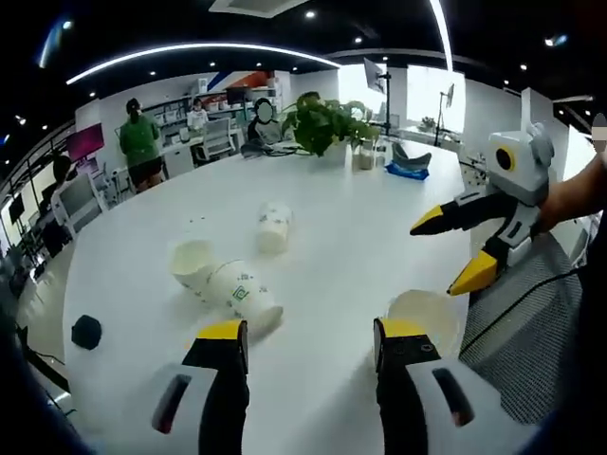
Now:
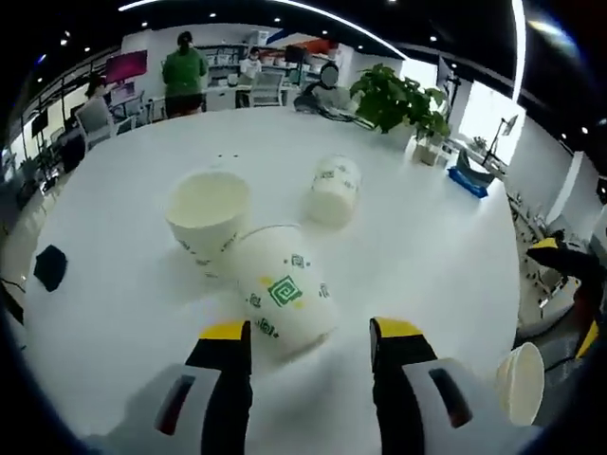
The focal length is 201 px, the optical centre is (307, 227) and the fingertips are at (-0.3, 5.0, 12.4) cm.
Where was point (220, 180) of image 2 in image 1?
[196, 242]
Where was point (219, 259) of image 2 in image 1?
[206, 288]
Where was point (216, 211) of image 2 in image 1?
[199, 261]
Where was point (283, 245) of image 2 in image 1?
[235, 271]
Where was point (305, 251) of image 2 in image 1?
[250, 271]
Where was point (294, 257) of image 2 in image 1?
[243, 275]
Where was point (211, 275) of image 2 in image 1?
[205, 300]
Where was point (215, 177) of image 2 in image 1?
[191, 244]
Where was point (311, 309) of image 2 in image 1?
[255, 299]
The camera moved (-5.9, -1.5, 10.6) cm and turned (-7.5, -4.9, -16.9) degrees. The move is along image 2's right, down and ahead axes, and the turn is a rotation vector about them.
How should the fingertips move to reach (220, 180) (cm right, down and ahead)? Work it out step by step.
Match in image 1: (196, 242)
Lens distortion: too large to triangulate
Depth by eye ≈ 15.2 cm
Right of the camera ≈ -7.2 cm
Down from the camera ≈ -3.9 cm
From the fingertips = (right, down, depth) − fingertips = (-7.2, -3.9, 15.2) − (-0.3, 5.0, 12.4) = (-6.9, -8.9, 2.8) cm
Between the fingers? no
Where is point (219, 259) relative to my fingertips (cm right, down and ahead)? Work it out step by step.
Match in image 1: (206, 288)
Lens distortion: too large to triangulate
Depth by eye ≈ 14.2 cm
Right of the camera ≈ -6.8 cm
Down from the camera ≈ 2.4 cm
From the fingertips = (right, down, depth) − fingertips = (-6.8, 2.4, 14.2) − (-0.3, 5.0, 12.4) = (-6.5, -2.6, 1.8) cm
Between the fingers? no
